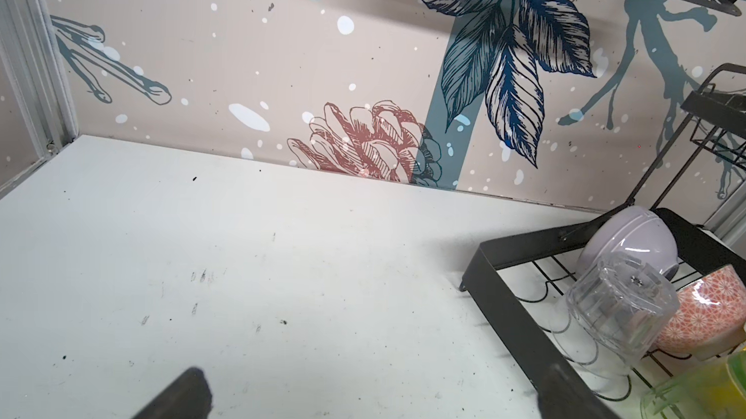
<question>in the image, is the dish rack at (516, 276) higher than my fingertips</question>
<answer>Yes.</answer>
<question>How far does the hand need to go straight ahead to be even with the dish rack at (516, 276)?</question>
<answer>28.6 centimetres.</answer>
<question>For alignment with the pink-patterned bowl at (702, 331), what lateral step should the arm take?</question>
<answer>33.8 centimetres to the right.</answer>
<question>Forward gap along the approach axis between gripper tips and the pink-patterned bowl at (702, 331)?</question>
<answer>18.1 centimetres.</answer>
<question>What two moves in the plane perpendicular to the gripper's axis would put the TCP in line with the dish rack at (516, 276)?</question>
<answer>19.5 centimetres to the right / 21.1 centimetres down.</answer>
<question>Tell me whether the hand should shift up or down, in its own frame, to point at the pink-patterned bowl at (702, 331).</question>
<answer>Down.</answer>
